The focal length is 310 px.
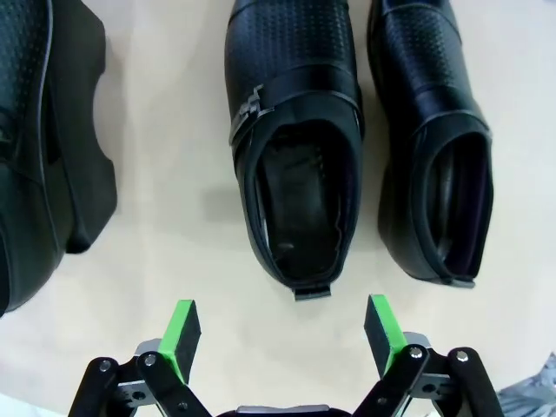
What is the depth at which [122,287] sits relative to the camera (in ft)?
0.95

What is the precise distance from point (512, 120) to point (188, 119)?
12.68 inches

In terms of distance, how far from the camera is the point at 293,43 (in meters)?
0.17

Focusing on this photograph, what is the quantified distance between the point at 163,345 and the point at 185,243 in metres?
0.18

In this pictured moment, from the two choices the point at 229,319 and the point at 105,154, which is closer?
the point at 105,154

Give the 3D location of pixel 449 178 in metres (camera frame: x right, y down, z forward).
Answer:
(0.122, -0.026, 0.200)

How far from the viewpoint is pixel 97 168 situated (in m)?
0.22

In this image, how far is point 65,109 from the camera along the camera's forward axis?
164 millimetres

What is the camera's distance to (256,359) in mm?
323

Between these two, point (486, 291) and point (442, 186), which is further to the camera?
point (486, 291)

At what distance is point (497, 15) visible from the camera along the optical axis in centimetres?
22.1

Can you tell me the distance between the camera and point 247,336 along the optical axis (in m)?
0.31

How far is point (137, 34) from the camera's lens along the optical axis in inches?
8.58

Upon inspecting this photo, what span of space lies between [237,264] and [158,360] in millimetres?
194

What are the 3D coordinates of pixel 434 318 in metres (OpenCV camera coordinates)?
(0.183, 0.121, 0.323)

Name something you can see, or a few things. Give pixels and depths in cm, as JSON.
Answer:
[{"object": "shoe", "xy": [295, 174], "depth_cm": 19.7}]

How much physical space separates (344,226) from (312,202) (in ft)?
0.08

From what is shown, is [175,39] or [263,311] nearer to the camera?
[175,39]
